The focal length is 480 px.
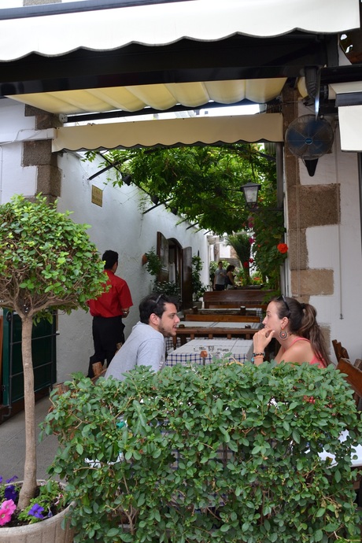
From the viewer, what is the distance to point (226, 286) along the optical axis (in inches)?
612

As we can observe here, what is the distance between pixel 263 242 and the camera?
521cm

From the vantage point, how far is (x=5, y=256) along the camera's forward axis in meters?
2.04

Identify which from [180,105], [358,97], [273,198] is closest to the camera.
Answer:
[358,97]

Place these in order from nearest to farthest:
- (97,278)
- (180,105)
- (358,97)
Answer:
(97,278) → (358,97) → (180,105)

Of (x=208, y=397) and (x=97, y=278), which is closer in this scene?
(x=208, y=397)

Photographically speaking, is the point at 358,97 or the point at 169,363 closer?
the point at 358,97

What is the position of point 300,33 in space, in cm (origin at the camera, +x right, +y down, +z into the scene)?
(73, -146, 296)

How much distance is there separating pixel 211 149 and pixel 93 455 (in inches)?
279

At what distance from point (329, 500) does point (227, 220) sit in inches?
324

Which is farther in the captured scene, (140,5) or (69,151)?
(69,151)

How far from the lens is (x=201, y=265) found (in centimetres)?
1683

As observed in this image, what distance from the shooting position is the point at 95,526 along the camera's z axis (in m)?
1.78

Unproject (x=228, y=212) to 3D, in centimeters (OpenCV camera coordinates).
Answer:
(95, -118, 964)

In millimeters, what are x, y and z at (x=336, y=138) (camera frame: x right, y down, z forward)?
(1401, -1196, 4363)

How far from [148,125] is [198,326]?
249 centimetres

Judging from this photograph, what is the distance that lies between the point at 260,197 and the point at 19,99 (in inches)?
173

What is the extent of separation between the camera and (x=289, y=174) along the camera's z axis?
4.47 meters

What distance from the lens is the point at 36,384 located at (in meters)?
5.25

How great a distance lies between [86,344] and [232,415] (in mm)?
5004

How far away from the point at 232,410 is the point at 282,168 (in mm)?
3913

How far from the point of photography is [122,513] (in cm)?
190

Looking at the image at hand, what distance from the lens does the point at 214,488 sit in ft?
5.74
